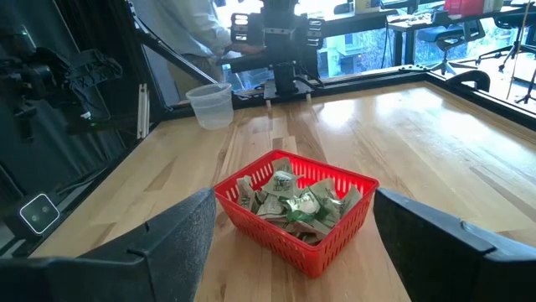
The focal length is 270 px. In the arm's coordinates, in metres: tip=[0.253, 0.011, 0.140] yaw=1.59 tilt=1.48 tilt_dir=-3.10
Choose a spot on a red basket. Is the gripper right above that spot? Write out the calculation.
Red basket: pixel (310, 257)
Going straight down, the gripper lands: below the picture
Error right in the picture ≈ 0.000 m
Error up in the picture ≈ 0.077 m
Picture right, in the arm's axes = (cos(yaw), sin(yaw)) = (cos(1.59), sin(1.59)) = (-0.019, 1.000)
Picture up, in the arm's axes = (-sin(yaw), cos(yaw)) = (-1.000, -0.019)
Move = error right × picture right + error up × picture up = 0.000 × (-0.019, 1.000) + 0.077 × (-1.000, -0.019) = (-0.077, -0.001) m
New position = tip + move = (0.253, 0.011) + (-0.077, -0.001) = (0.176, 0.010) m
Length of the move = √((-0.077)² + (-0.001)²) = 0.077 m
Lined up (within 0.02 m)? 0.077 ≥ 0.02, so no
